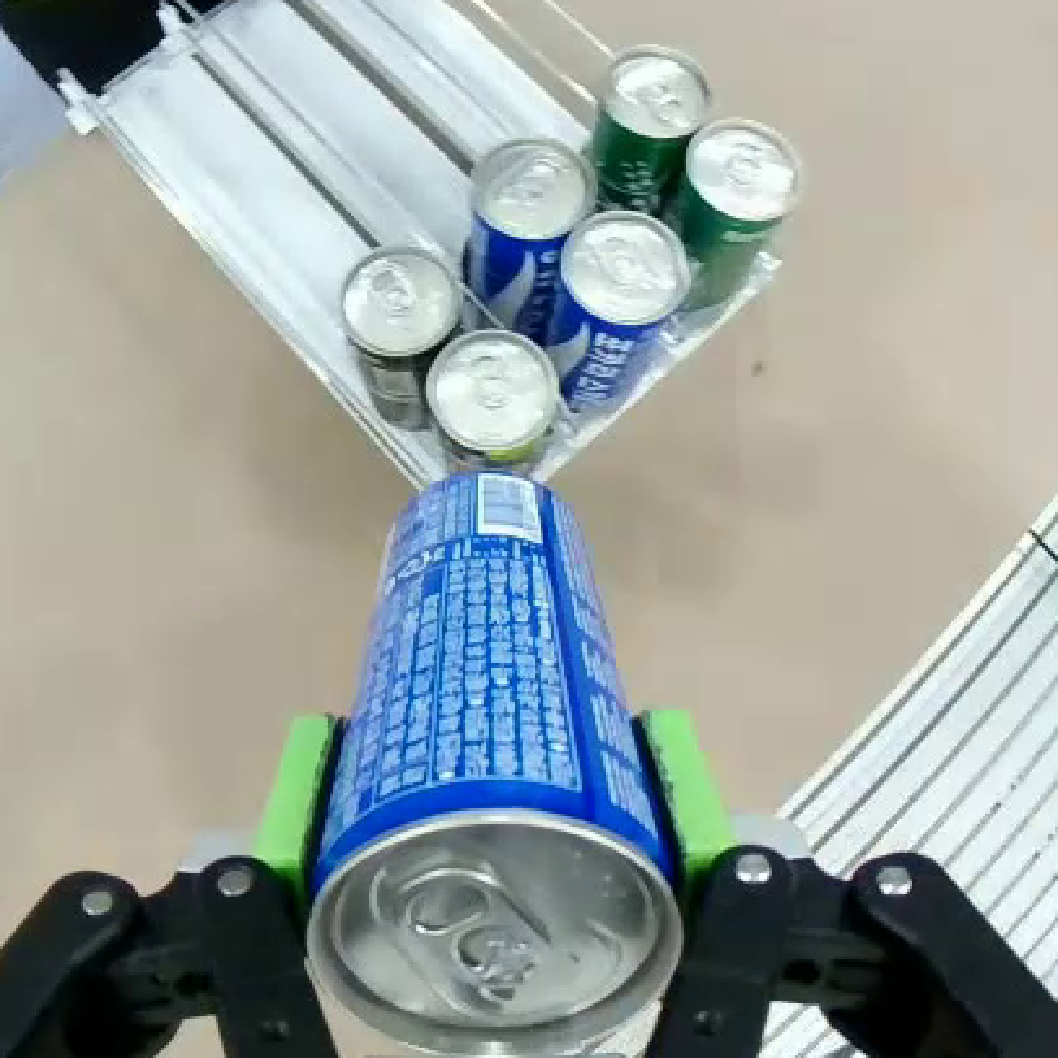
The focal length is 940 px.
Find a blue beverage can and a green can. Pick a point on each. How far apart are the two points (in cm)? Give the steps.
Blue beverage can: pixel (534, 185), depth ≈ 38.2 cm
Green can: pixel (656, 102), depth ≈ 39.3 cm
Difference across the image ≈ 7.1 cm
Depth difference = 39.3 - 38.2 = 1.1 cm
Total distance = sqrt(difference across the image^2 + depth difference^2) = sqrt(7.1^2 + 1.1^2) = 7.2 cm
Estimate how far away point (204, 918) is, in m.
0.096
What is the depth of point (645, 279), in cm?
37.4
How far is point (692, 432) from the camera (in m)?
0.508
